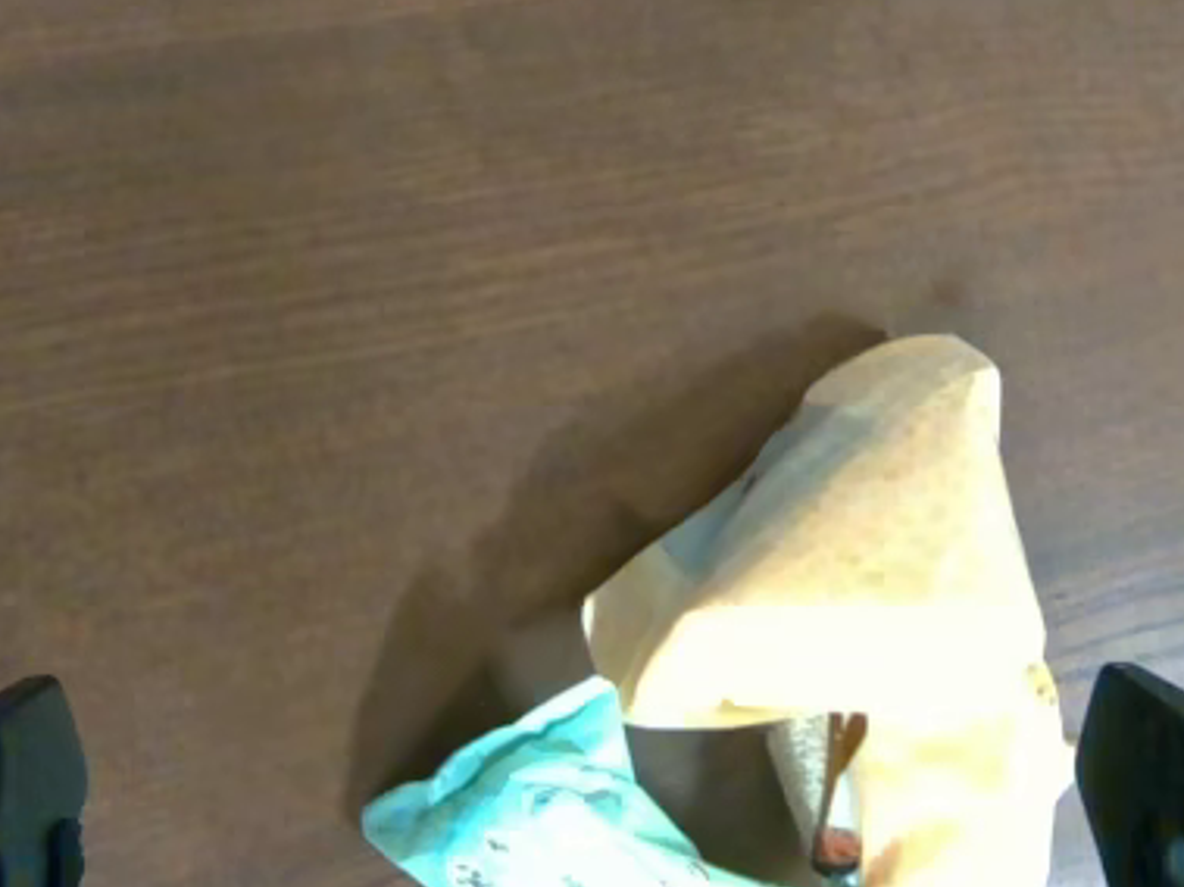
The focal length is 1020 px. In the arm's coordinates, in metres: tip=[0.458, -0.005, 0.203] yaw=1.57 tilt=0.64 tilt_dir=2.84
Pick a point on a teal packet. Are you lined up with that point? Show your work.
Teal packet: at (532, 835)
Where the gripper would land, going straight down: (424, 589)
Error right in the picture ≈ 0.026 m
Error up in the picture ≈ -0.060 m
Picture right, in the arm's axes = (cos(yaw), sin(yaw)) = (cos(1.57), sin(1.57)) = (0.001, 1.000)
Picture up, in the arm's axes = (-sin(yaw), cos(yaw)) = (-1.000, 0.001)
Move = error right × picture right + error up × picture up = 0.026 × (0.001, 1.000) + (-0.060) × (-1.000, 0.001) = (0.060, 0.026) m
Goal = tip + move = (0.458, -0.005) + (0.060, 0.026) = (0.518, 0.021) m
Length of the move = √(0.060² + 0.026²) = 0.065 m
Lined up (within 0.02 m)? 0.065 ≥ 0.02, so no
